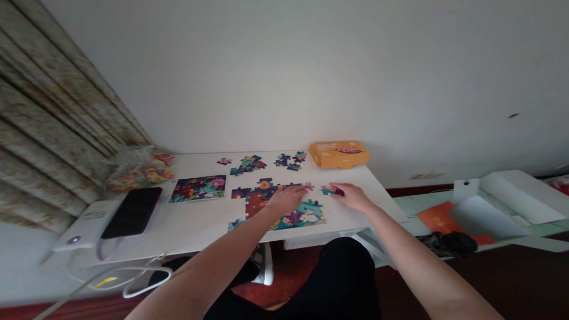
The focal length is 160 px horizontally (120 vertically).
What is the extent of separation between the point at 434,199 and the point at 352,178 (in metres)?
0.71

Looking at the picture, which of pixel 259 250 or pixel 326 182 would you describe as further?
pixel 259 250

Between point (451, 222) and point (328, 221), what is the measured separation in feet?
1.98

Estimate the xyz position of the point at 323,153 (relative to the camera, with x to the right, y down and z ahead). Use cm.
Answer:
(15.7, -3.1, 63.3)

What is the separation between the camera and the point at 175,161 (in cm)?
64.0

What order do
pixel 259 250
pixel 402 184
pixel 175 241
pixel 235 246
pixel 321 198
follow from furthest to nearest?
pixel 402 184 > pixel 259 250 > pixel 321 198 > pixel 175 241 > pixel 235 246

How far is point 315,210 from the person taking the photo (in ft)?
1.59

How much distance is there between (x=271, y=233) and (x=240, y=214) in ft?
0.38

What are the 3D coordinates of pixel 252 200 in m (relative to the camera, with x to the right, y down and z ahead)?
(-0.100, 0.172, 0.510)

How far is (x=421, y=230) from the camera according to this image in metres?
0.65

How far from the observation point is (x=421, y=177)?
1160 mm

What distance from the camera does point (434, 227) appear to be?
2.132 ft

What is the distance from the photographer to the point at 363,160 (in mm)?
659

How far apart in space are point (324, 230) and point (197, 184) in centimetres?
44.6

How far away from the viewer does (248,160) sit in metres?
0.66

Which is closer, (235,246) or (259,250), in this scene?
(235,246)

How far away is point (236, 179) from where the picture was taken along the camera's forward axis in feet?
1.92

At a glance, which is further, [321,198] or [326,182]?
[326,182]

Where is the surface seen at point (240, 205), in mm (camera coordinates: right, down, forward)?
(-132, 185, 500)

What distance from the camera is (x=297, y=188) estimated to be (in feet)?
1.67

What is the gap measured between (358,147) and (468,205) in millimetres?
522

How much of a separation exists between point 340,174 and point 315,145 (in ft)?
0.63

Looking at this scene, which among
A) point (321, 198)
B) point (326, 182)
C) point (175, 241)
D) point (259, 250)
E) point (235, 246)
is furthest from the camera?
point (259, 250)
